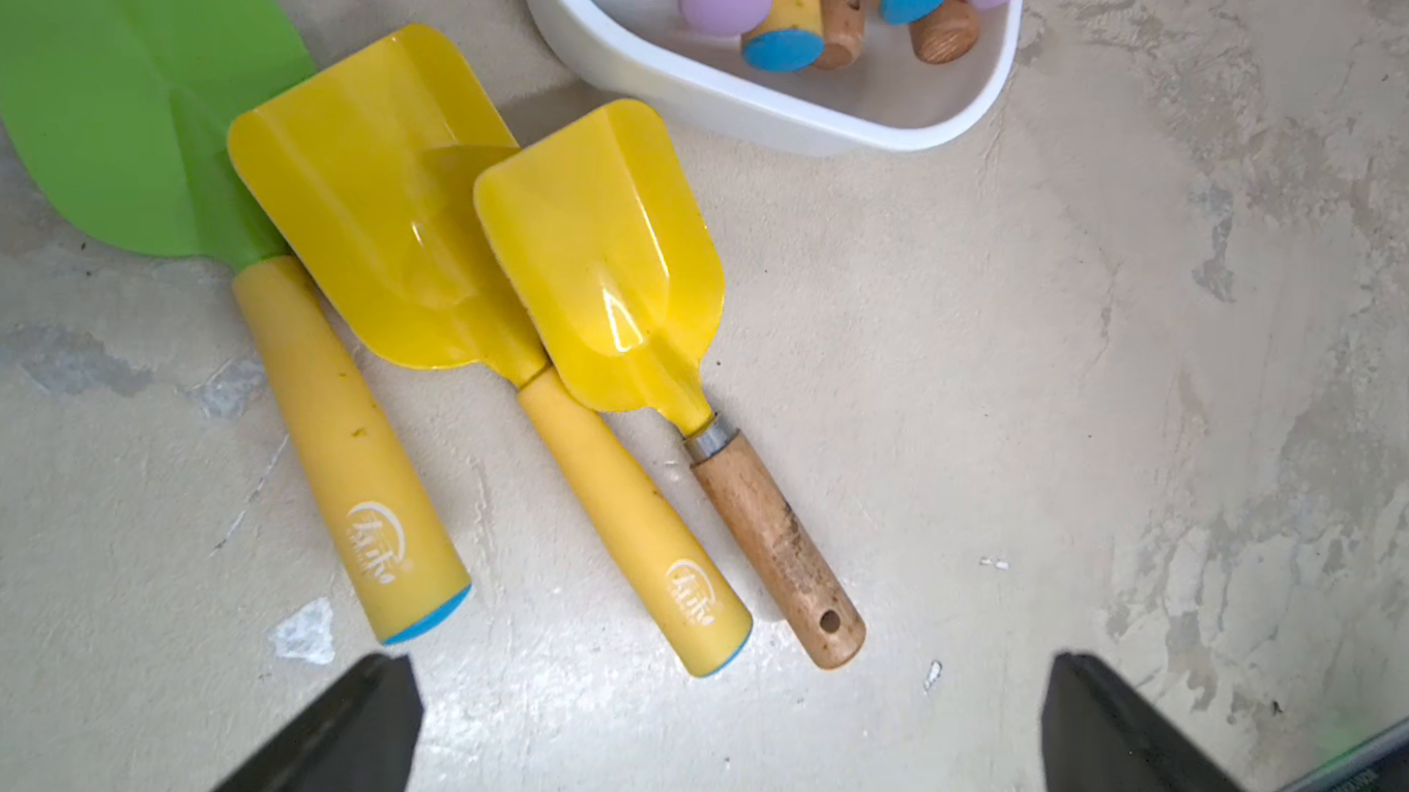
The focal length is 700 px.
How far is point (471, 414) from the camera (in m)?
0.220
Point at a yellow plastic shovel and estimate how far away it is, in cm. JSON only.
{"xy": [363, 154], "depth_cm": 19.1}
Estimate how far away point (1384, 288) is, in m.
0.419
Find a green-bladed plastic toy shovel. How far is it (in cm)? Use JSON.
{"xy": [136, 38], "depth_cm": 17.8}
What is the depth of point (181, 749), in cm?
18.5
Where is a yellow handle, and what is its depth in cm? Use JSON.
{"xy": [411, 582], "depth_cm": 17.6}
